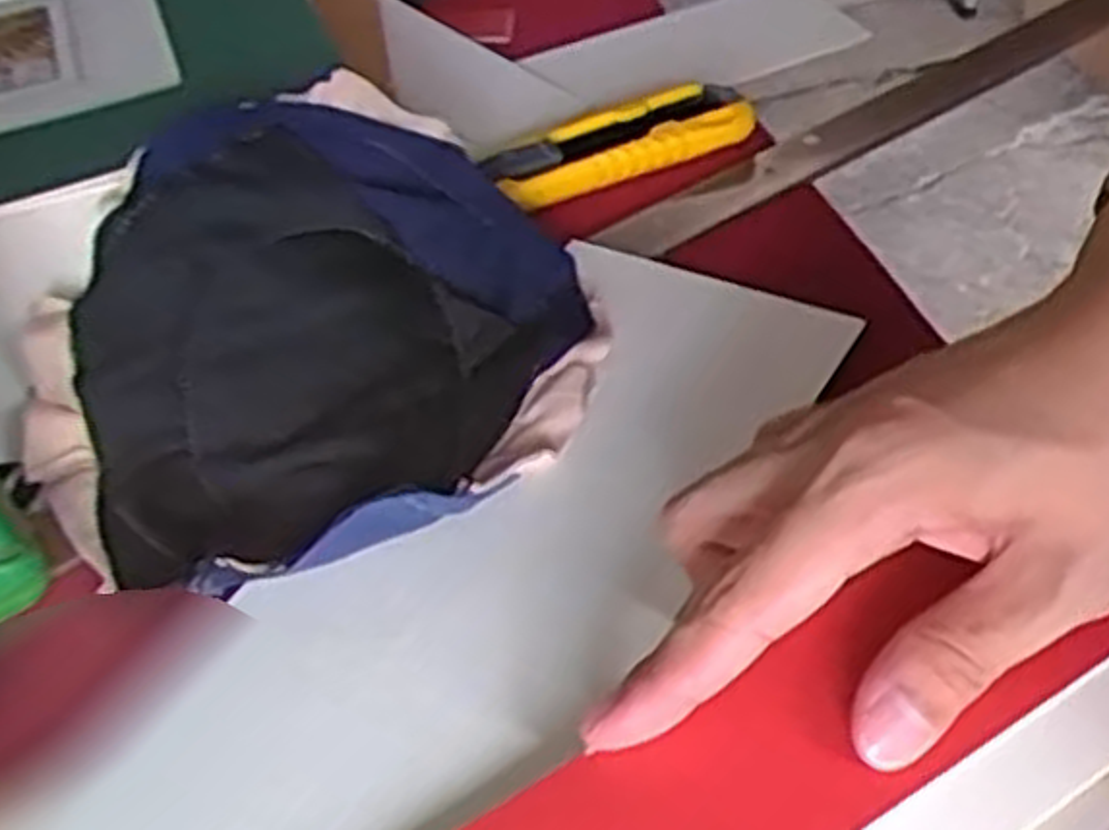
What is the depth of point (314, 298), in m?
0.35
